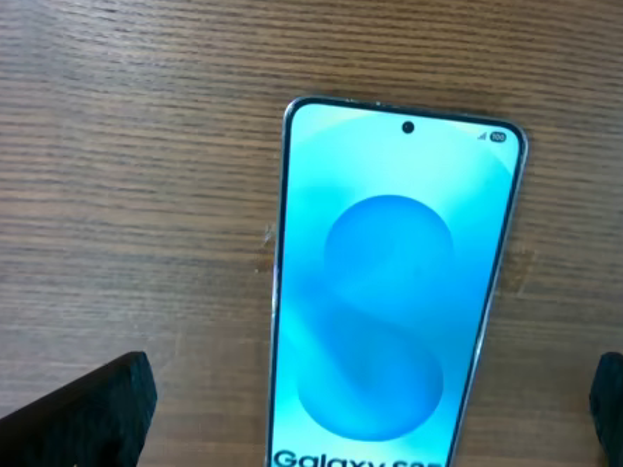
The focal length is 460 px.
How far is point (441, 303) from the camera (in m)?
0.150
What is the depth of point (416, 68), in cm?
13.4
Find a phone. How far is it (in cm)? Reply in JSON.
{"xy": [400, 177], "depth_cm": 13.6}
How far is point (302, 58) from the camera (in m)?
0.132
